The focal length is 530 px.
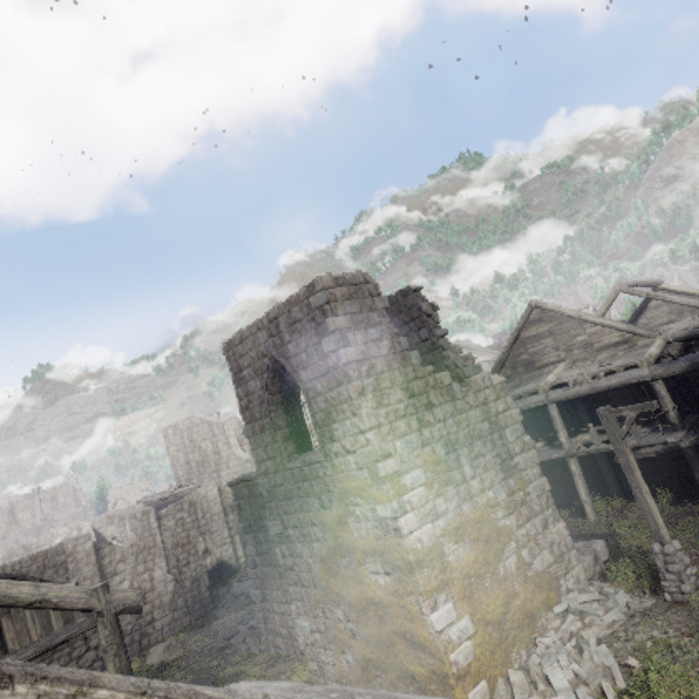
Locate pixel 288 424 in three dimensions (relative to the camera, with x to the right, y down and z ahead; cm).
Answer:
(-191, 219, 1634)

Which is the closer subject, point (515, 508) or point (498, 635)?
point (498, 635)

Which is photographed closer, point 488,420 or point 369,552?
point 369,552

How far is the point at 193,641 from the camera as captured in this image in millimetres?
25137

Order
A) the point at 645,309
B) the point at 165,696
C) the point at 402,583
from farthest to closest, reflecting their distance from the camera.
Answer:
the point at 645,309 → the point at 402,583 → the point at 165,696

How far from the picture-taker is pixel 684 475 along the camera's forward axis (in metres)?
21.6

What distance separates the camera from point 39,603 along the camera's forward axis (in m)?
12.7

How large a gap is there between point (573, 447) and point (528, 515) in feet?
25.8

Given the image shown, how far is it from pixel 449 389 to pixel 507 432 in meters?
2.39

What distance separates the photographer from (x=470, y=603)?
44.8ft

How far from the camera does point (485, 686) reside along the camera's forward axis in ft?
43.2

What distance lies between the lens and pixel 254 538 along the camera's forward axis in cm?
2117

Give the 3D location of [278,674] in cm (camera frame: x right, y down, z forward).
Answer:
(-249, 1075, 1920)

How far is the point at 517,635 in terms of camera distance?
1427 cm

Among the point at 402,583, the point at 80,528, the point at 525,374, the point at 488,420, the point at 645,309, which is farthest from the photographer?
the point at 80,528

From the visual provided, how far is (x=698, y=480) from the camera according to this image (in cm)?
1963

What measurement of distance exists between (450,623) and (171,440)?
43.3m

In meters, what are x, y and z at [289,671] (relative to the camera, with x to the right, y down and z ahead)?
(-2.12, 10.73, 19.38)

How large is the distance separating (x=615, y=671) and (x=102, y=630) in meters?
11.7

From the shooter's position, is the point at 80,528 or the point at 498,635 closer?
the point at 498,635

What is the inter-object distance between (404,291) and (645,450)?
1053 cm

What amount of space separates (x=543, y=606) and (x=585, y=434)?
415 inches

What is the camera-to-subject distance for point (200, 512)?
37232mm
